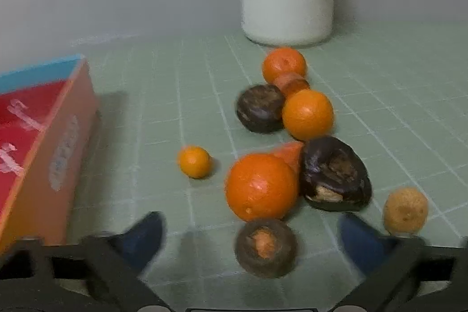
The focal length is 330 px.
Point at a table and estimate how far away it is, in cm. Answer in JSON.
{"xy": [453, 105], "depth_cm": 28.5}
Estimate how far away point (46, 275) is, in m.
0.067
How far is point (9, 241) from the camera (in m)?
0.110
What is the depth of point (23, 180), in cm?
13.5
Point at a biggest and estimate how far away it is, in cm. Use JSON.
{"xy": [261, 185], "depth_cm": 16.4}
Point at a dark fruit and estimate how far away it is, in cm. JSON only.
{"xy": [265, 247], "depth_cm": 14.1}
